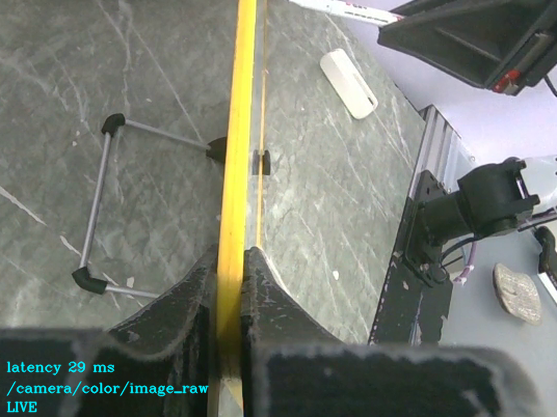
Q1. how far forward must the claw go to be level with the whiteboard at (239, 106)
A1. 25 millimetres

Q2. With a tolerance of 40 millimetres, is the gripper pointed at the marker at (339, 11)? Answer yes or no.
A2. no

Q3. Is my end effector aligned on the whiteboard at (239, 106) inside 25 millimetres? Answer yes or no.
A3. no

